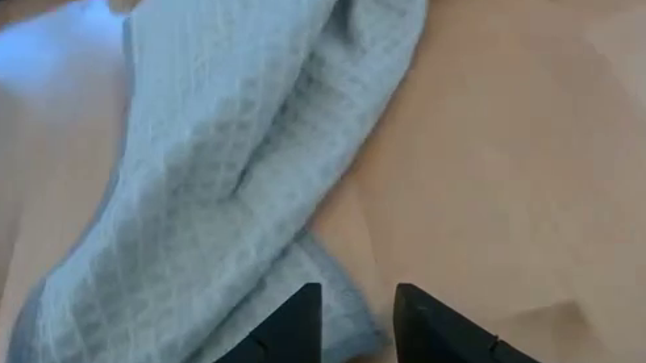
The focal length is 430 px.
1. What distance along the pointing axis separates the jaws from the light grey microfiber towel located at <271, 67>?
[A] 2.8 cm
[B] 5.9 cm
[B]
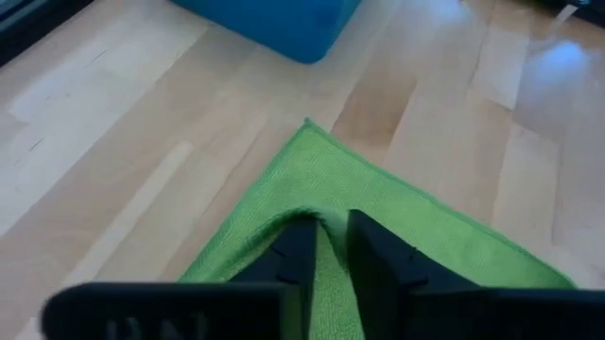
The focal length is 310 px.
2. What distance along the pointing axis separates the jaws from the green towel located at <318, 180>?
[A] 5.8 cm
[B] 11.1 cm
[B]
